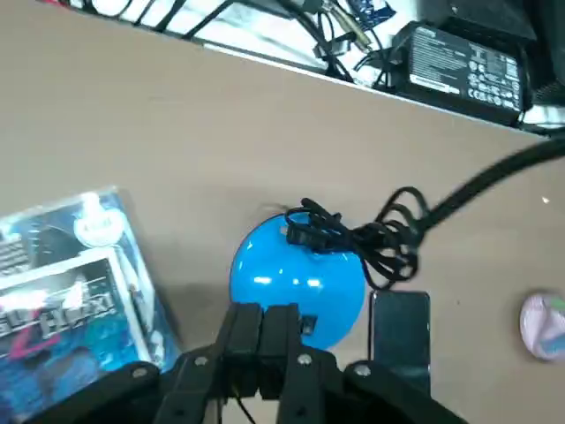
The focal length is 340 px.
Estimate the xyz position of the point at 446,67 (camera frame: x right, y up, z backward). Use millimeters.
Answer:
(197, 181, -414)

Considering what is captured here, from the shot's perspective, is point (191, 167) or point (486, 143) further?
point (486, 143)

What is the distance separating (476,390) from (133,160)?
17.74 inches

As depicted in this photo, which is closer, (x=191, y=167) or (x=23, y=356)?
(x=23, y=356)

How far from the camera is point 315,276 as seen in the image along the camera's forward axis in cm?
33.8

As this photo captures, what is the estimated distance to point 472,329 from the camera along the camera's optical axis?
16.04 inches

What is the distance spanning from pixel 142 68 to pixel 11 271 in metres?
0.204

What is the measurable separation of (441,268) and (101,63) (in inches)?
16.44

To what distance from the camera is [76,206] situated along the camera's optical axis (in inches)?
10.95

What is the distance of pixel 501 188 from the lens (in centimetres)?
45.2

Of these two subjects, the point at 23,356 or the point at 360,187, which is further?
the point at 360,187

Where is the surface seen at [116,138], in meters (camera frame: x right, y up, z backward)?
(-0.151, 0.069, -0.303)

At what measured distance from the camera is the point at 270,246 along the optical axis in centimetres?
32.6

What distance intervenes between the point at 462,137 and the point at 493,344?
0.261 metres

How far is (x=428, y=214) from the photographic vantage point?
19.2cm

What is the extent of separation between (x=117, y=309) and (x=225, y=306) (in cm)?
9.1

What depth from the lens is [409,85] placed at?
0.400m

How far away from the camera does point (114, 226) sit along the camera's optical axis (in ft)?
0.932

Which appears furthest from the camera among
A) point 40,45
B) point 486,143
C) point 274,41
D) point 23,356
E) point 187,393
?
point 486,143

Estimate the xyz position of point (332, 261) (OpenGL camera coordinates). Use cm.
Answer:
(4.7, -4.6, -34.4)

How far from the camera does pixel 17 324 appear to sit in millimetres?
239

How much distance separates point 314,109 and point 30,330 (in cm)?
32.2

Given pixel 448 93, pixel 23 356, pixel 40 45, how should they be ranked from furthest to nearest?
pixel 448 93, pixel 40 45, pixel 23 356
